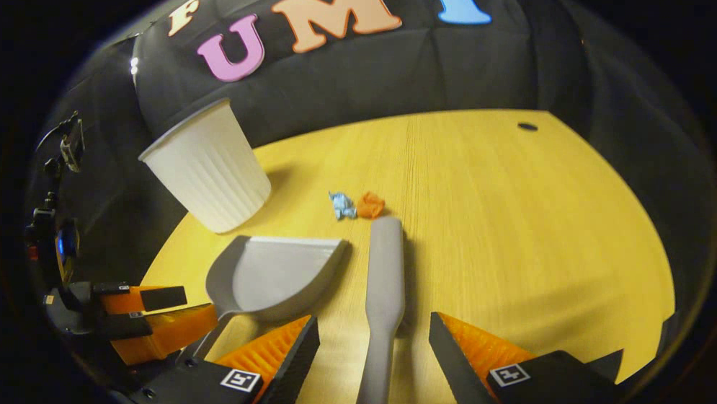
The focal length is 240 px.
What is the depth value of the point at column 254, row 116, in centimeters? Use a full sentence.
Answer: In this image, the depth of the point at column 254, row 116 is roughly 69.9 centimeters.
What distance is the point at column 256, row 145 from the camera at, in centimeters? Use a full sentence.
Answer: Along the camera's viewing axis, the point at column 256, row 145 is 77.5 centimeters out.
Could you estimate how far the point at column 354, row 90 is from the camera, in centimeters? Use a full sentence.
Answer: Measured from the camera, the point at column 354, row 90 is 61.0 centimeters away.
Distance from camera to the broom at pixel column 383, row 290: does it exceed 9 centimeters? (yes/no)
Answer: Yes.
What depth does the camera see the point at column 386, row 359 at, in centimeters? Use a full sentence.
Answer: The distance from the camera to the point at column 386, row 359 is 12.7 centimeters.
